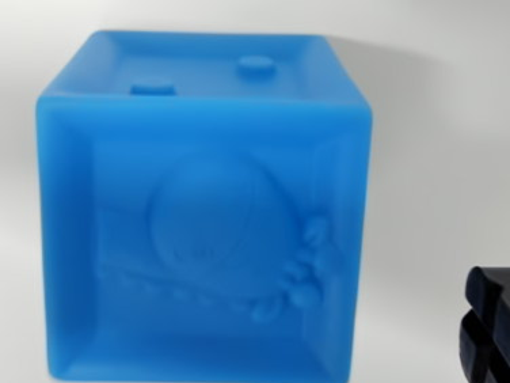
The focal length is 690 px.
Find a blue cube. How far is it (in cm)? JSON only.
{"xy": [202, 158], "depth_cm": 11.4}
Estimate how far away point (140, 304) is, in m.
0.121
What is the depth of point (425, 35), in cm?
15.9
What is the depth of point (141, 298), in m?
0.121
